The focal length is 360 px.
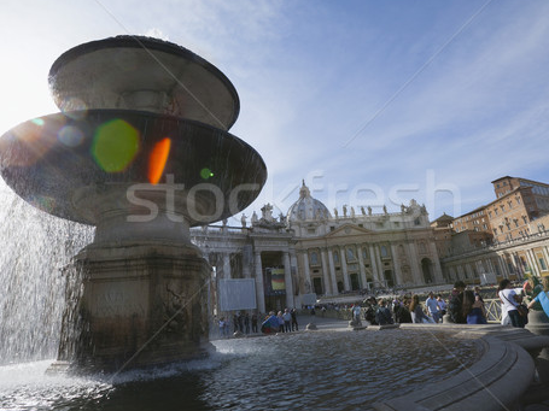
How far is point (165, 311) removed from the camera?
5.02 m

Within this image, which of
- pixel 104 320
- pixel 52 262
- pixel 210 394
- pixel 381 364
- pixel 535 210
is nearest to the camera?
pixel 210 394

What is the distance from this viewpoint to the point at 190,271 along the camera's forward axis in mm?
5475

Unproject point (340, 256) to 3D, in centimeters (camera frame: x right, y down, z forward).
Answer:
(1496, 1131, 7921)

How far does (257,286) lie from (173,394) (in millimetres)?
34123

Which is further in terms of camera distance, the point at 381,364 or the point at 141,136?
the point at 141,136

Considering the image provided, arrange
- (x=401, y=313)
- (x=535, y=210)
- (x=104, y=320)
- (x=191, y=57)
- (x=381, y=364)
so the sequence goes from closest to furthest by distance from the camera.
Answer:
(x=381, y=364) < (x=104, y=320) < (x=191, y=57) < (x=401, y=313) < (x=535, y=210)

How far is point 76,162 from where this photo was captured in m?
5.26

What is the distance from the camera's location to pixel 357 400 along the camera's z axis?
257cm

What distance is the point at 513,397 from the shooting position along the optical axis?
2011 mm

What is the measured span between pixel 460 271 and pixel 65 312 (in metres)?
81.1

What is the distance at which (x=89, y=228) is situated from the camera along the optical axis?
10448mm

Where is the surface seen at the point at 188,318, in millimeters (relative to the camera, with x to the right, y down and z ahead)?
(-1233, 1640, 5265)

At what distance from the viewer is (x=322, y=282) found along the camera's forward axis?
7794 cm

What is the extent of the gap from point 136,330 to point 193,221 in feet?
8.10

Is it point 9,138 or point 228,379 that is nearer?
point 228,379

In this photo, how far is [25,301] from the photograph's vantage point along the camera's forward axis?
57.1 ft

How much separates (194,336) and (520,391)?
423 centimetres

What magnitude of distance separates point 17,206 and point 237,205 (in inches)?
235

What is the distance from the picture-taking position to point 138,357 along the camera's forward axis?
4.68 m

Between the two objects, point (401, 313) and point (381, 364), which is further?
point (401, 313)

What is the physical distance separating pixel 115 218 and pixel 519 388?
18.0 ft

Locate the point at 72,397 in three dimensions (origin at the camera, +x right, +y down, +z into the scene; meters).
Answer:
(-1.98, 1.89, 3.67)
